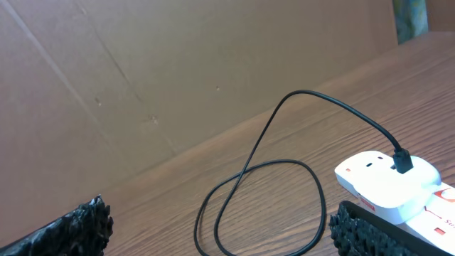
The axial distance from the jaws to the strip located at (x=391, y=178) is 4 inches.
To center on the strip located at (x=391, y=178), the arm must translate right.
